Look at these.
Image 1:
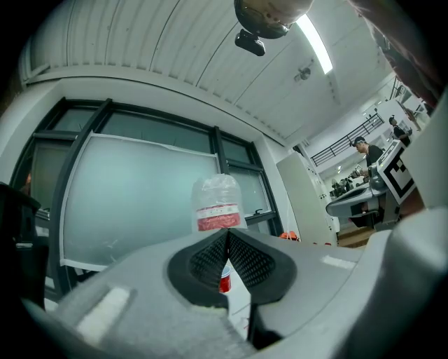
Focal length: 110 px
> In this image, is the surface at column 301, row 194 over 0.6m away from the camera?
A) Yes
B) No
A
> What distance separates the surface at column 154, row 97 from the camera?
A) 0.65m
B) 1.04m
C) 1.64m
B
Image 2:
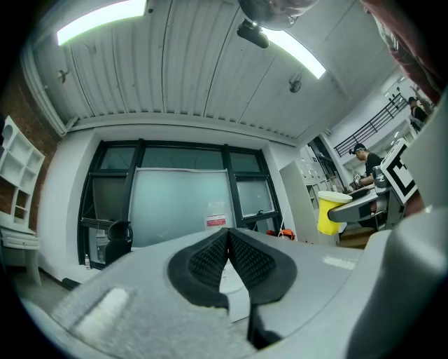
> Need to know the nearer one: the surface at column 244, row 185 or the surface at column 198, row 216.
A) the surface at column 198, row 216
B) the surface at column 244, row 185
A
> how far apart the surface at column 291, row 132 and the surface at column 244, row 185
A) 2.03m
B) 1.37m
A
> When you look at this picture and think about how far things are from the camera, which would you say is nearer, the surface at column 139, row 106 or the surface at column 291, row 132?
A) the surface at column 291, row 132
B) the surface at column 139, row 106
B
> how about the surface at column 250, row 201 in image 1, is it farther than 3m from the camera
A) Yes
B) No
B
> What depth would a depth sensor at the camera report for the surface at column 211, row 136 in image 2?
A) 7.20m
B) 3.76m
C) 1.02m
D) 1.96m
D
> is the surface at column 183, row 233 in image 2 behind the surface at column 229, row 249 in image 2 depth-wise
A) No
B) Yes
B
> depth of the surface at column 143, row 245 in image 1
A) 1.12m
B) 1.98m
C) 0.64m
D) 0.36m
C
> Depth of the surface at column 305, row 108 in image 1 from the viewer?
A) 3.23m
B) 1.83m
B
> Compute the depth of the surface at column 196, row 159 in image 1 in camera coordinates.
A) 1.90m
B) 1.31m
B
